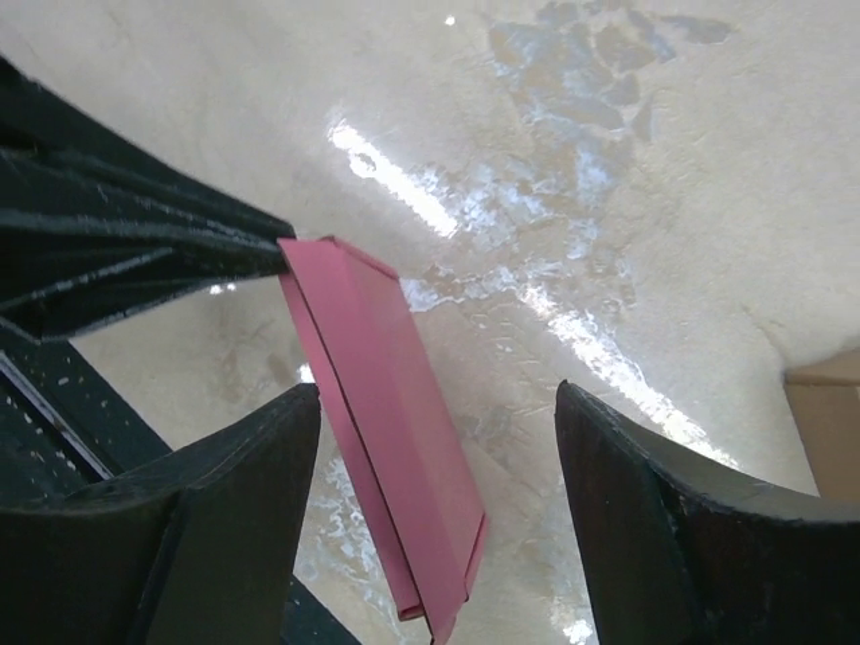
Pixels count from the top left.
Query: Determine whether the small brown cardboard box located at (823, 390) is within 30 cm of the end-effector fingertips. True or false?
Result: true
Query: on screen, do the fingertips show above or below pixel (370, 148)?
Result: below
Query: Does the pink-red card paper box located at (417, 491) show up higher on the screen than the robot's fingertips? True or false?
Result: false
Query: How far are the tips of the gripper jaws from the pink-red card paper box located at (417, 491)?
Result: 0.043 m
